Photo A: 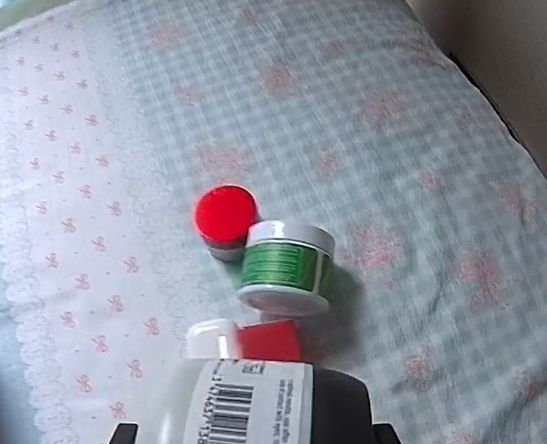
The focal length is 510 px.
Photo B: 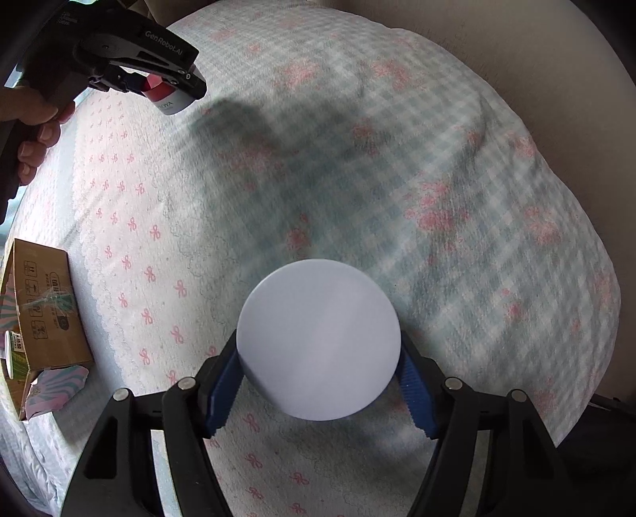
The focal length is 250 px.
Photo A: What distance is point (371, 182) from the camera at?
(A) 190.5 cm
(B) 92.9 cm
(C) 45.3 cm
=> (C) 45.3 cm
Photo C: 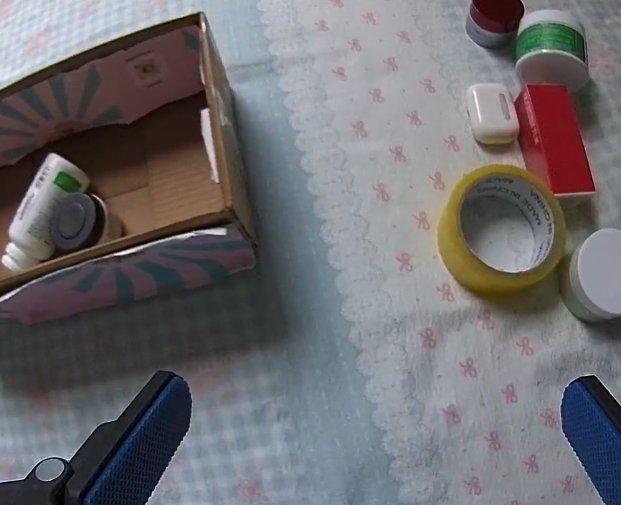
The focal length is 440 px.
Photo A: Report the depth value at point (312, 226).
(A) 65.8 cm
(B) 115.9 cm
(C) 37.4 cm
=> (C) 37.4 cm
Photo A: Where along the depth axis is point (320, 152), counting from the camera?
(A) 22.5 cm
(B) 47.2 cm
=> (B) 47.2 cm
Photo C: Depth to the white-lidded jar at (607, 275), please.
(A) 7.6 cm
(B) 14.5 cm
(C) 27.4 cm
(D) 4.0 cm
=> (C) 27.4 cm
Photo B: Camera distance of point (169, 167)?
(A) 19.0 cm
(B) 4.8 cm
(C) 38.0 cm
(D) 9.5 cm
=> (A) 19.0 cm
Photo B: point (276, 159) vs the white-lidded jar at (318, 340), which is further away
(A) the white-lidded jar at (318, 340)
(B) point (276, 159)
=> (B) point (276, 159)
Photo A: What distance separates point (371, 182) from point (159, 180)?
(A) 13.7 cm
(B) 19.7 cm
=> (B) 19.7 cm
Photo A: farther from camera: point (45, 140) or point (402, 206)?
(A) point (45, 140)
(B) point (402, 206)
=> (A) point (45, 140)
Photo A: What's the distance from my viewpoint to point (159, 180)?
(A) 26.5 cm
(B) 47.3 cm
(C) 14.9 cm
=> (B) 47.3 cm
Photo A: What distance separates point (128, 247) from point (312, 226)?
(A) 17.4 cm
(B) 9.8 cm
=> (A) 17.4 cm
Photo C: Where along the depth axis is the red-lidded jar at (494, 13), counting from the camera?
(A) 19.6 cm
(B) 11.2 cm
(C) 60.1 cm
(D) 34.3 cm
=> (D) 34.3 cm
